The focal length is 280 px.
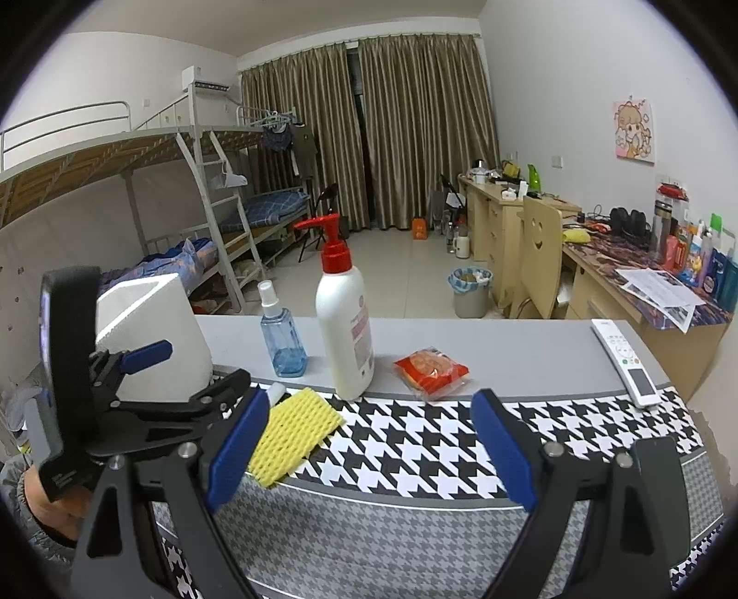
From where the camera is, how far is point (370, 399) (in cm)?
31.5

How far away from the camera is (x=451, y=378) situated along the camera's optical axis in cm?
29.9

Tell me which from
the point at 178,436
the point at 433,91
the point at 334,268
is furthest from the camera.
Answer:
the point at 433,91

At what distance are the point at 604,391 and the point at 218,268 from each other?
220.3 centimetres

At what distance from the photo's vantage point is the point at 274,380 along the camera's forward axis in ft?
1.170

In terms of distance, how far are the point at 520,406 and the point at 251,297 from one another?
7.703ft

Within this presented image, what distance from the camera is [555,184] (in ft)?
5.337

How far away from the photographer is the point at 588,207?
1.229 m

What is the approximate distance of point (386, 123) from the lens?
2.967 metres

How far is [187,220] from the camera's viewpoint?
8.170ft

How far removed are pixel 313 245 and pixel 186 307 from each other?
3.243 meters

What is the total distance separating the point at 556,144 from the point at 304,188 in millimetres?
2993

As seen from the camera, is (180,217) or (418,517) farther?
(180,217)

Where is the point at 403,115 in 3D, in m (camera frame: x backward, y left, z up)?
(-2.880, -0.423, 2.475)

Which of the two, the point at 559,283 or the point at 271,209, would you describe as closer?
the point at 559,283

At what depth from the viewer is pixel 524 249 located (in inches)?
42.90

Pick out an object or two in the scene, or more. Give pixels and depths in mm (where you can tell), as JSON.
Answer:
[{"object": "white remote", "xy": [625, 361]}, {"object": "yellow sleeve", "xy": [295, 433], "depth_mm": 261}, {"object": "box", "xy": [151, 336]}]

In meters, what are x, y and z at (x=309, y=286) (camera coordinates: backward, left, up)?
(-2.406, 0.520, 0.237)
